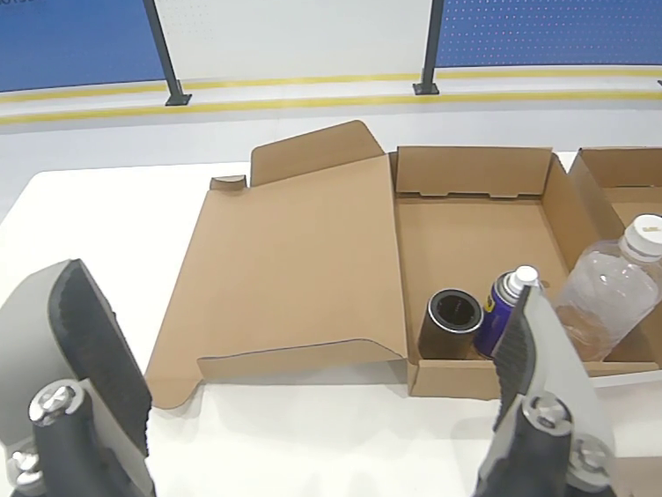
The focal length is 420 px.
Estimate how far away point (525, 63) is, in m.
2.381
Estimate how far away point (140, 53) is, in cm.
238.0
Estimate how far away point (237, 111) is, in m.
2.383
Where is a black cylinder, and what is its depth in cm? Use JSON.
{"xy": [453, 314], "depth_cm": 40.6}
